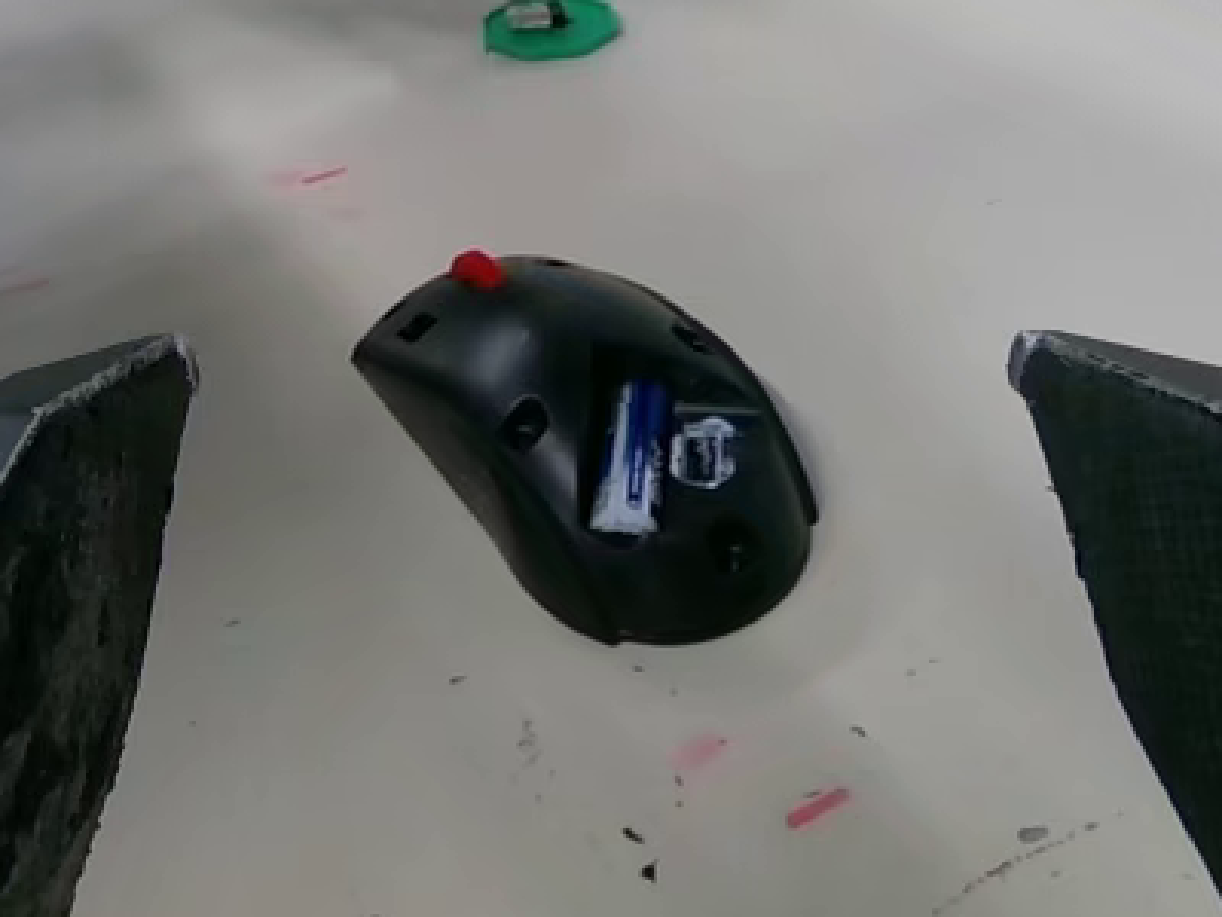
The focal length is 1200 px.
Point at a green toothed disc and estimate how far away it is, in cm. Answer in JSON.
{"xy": [539, 29], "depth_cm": 40.9}
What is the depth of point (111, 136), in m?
0.38
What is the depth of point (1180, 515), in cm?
7.9
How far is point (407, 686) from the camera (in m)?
0.21
